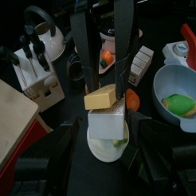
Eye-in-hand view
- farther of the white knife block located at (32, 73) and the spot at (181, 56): the spot at (181, 56)
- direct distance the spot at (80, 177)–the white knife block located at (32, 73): 0.201m
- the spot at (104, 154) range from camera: 0.279m
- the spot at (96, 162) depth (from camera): 0.281m
